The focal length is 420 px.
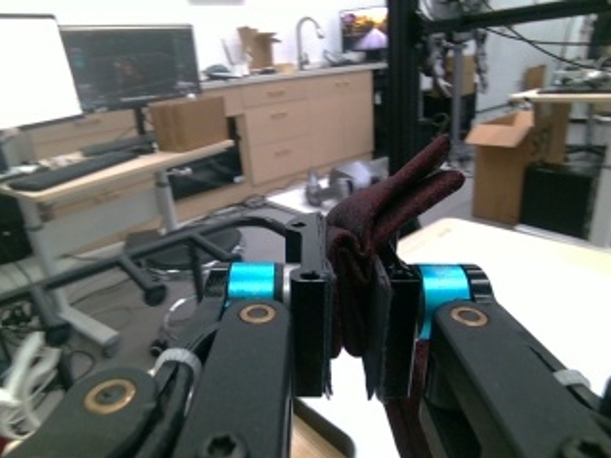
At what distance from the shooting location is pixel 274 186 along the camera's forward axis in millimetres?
3142

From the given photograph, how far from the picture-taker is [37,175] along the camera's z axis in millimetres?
1318

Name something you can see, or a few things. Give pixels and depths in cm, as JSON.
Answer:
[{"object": "strap", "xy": [370, 238], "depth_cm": 9.2}]

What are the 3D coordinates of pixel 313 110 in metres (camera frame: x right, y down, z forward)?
(0.057, -0.910, 3.192)

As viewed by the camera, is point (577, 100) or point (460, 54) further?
point (460, 54)

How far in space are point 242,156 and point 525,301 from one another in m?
2.59

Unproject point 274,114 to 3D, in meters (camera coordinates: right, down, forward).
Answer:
(-0.221, -0.825, 2.984)

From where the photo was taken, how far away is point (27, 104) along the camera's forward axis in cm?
138.4

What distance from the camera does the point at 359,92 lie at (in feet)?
11.35

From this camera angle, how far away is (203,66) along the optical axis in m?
2.90

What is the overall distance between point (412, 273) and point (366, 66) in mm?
3666

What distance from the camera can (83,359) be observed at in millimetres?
1472

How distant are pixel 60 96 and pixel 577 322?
5.441 feet

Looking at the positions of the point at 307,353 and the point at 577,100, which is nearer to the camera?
the point at 307,353

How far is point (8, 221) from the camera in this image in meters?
2.25

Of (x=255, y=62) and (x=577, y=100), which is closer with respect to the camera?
(x=577, y=100)

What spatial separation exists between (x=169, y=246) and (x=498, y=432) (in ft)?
0.74

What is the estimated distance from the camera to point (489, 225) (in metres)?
2.21
